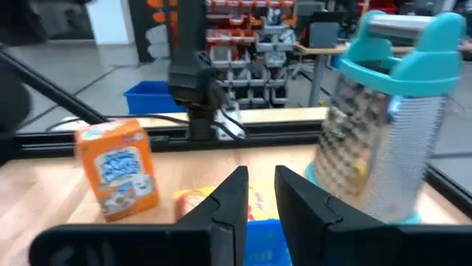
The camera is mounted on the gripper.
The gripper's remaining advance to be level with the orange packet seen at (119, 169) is 16 centimeters.
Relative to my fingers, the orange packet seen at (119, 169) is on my left.
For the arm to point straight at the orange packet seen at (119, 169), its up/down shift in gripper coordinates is 9 centimeters down.
